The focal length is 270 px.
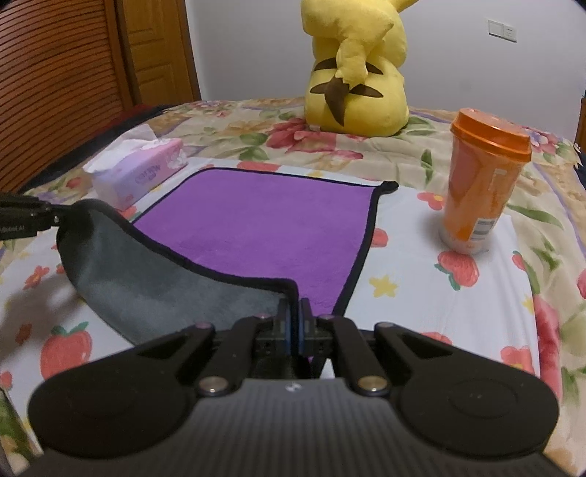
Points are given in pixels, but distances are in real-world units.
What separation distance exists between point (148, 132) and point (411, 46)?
1.383m

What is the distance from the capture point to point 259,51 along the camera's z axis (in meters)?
1.403

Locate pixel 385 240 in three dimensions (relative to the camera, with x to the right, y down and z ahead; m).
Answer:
(0.093, -0.001, 0.270)

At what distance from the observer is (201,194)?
1.187 feet

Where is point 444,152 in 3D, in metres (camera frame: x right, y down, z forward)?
(0.302, -0.178, 0.467)

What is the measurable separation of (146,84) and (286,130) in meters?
1.334

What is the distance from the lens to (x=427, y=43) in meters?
1.015

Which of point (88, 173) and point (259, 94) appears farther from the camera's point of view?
point (259, 94)

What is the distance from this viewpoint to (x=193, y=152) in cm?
57.2

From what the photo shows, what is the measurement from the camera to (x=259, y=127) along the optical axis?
66.8 centimetres

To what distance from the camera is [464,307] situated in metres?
0.197

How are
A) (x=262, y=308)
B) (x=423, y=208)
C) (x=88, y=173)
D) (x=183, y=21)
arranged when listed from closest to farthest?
(x=262, y=308) < (x=423, y=208) < (x=88, y=173) < (x=183, y=21)

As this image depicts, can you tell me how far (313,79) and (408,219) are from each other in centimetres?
42.1

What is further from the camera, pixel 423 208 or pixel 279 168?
pixel 279 168

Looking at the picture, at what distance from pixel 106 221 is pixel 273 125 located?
0.549m

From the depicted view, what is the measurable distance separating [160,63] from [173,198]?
5.286ft

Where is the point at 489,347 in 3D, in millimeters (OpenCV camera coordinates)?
(156, 85, 164)

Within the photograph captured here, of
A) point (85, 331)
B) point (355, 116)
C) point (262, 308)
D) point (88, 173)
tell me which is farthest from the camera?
point (355, 116)

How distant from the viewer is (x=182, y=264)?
20.5 cm

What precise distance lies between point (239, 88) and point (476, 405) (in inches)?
77.63

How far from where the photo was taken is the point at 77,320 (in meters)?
0.205

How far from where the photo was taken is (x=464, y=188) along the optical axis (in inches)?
8.28

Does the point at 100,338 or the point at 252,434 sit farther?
the point at 100,338
